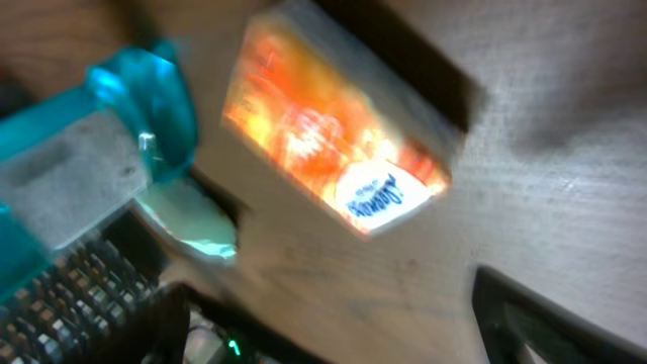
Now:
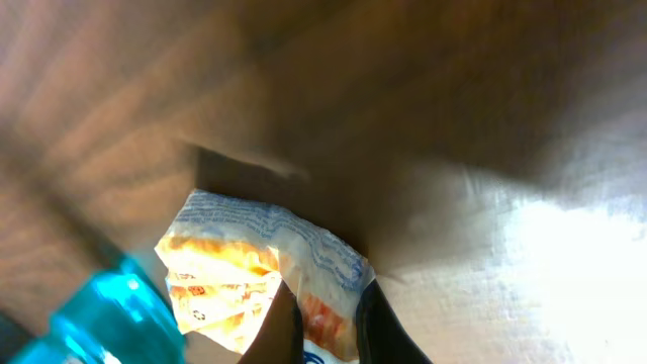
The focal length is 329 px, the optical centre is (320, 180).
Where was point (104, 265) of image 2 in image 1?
[137, 42]
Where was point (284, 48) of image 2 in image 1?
out of view
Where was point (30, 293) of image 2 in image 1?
[59, 66]
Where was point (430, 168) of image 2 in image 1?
out of view
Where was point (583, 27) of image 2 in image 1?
out of view
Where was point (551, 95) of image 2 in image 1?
out of view
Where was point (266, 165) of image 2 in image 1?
out of view
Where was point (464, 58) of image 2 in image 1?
out of view
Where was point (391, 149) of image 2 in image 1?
out of view
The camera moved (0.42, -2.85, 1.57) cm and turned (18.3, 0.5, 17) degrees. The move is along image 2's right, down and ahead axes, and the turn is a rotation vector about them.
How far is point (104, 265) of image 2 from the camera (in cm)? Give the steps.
Same point in image 1: (137, 42)
Lens distortion: small
Without the rotation = (137, 42) rotated by (-18.3, -0.5, -17) degrees = (127, 208)
Shift in y = 208 - 265 = -57 px
Pixels from centre = 208 - 180 = 28 px
Depth = (focal length * move down - pixels from centre * move ahead) / shift = (329 * (-2.85) - 28 * 1.57) / (-57) = (-937.65 - 43.96) / (-57) = -981.61 / (-57) = 17.2 cm
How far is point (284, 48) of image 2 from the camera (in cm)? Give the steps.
Same point in image 1: out of view, so can't triangulate
Estimated depth: about 7.2 cm
